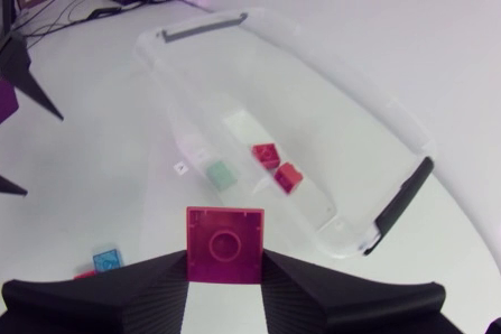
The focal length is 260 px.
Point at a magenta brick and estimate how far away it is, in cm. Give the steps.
Position in the image: (224, 249)
Edge pixels: (187, 244), (262, 246)
Size in the image = √((262 - 187)² + (246 - 244)²) = 75 px
Physical size ≈ 3.0 cm
Depth = focal length · physical size / size in the image = 260 · 3.0 / 75 = 10.4 cm
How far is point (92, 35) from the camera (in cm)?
53.7
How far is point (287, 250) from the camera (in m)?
0.30
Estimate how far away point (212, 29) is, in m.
0.27
